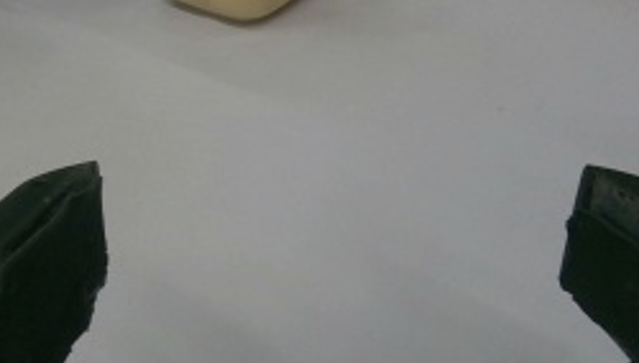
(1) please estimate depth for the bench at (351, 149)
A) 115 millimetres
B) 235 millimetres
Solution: B
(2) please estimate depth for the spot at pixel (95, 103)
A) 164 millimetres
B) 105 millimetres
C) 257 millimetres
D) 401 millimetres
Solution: C
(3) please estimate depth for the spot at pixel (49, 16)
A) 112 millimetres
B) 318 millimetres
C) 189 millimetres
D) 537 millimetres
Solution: B
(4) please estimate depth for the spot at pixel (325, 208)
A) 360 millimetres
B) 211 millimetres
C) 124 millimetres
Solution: B
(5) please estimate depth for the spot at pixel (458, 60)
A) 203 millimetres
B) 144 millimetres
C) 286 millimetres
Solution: C
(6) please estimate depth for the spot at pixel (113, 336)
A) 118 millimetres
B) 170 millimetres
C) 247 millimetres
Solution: B
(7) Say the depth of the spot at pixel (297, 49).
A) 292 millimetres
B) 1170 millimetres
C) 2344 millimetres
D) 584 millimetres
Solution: A
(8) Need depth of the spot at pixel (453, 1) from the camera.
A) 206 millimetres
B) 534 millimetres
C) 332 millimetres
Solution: C
